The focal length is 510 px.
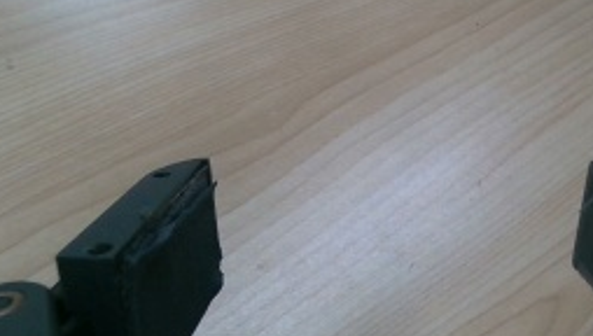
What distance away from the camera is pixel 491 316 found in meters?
0.173

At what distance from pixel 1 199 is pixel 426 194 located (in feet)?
0.513

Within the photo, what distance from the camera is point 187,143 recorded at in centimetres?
21.1

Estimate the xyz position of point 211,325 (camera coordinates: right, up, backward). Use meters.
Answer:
(-0.028, -0.053, -0.171)

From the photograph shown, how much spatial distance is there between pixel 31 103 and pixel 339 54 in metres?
0.130

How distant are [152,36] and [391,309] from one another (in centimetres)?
16.0

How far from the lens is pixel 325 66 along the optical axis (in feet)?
0.776

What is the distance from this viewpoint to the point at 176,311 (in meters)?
0.089

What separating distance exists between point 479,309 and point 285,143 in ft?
0.329

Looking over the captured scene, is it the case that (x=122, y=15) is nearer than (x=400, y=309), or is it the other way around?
(x=400, y=309)

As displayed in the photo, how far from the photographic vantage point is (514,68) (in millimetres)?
242

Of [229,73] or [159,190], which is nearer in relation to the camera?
[159,190]

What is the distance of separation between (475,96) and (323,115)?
0.239 ft

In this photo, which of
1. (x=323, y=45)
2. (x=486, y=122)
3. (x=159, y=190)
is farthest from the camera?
(x=323, y=45)

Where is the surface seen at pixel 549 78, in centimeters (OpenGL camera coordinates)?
(12.6, 4.5, -24.0)

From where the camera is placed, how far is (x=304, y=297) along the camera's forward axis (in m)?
0.177

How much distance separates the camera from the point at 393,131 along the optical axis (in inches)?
8.56

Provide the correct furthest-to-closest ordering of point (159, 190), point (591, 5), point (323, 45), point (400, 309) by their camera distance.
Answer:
point (591, 5) > point (323, 45) > point (400, 309) > point (159, 190)

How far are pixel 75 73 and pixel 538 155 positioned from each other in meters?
0.201

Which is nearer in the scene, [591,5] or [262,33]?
[262,33]

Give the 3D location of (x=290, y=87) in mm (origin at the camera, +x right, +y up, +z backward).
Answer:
(-2, 35, -229)

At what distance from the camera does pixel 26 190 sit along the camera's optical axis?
19.7 centimetres

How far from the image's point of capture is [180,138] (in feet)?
0.694
